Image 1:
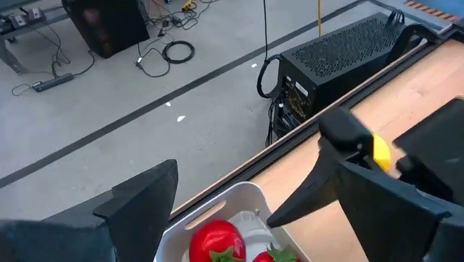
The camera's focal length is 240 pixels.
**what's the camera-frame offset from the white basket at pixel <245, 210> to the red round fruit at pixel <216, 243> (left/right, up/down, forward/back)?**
Left by 3.6 centimetres, then down by 1.4 centimetres, then back by 6.8 centimetres.

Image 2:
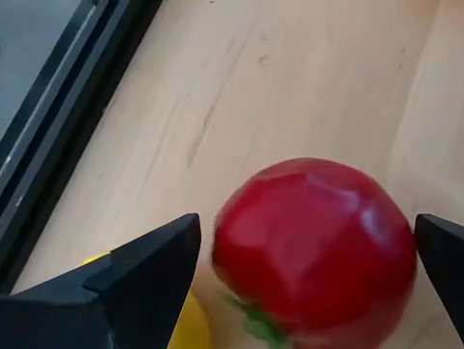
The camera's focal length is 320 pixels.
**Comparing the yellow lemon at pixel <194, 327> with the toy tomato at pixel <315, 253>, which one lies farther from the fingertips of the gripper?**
The yellow lemon.

